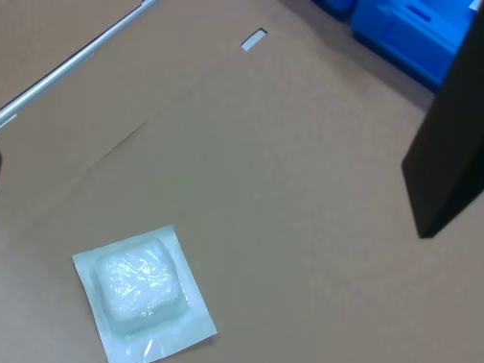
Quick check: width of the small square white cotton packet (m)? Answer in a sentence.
My estimate is 0.071 meters.

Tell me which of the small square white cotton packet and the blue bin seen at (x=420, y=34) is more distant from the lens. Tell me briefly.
Farther: the blue bin

